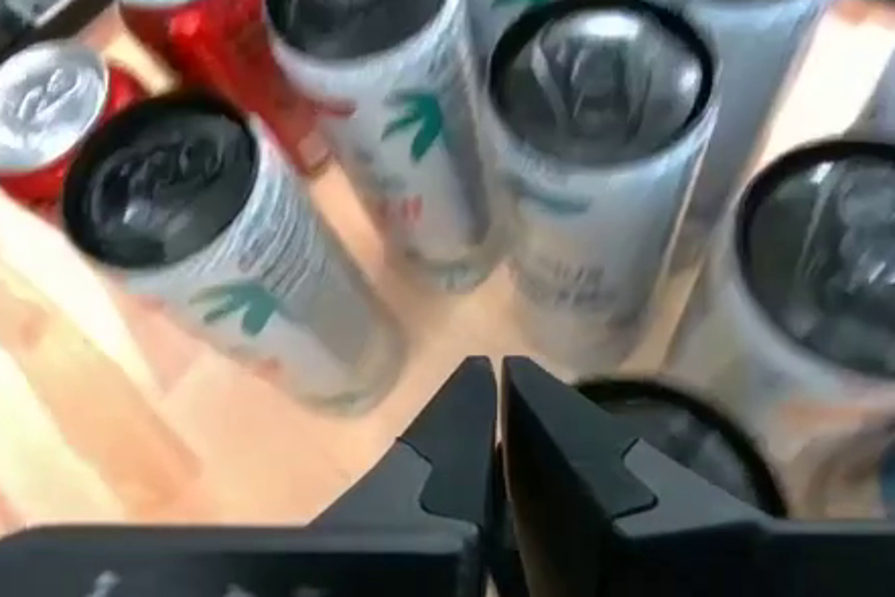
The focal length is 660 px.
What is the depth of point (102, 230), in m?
0.161
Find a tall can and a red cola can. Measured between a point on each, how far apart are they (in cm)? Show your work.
Tall can: at (193, 220), depth ≈ 16.0 cm
Red cola can: at (49, 96), depth ≈ 23.0 cm
Gap in the image plane ≈ 9.3 cm
Depth gap = 23.0 − 16.0 = 7.0 cm
Total distance = √(gap in the image plane² + depth gap²) = √(9.3² + 7.0²) = 11.6 cm
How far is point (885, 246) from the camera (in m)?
0.129
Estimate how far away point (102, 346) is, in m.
0.384
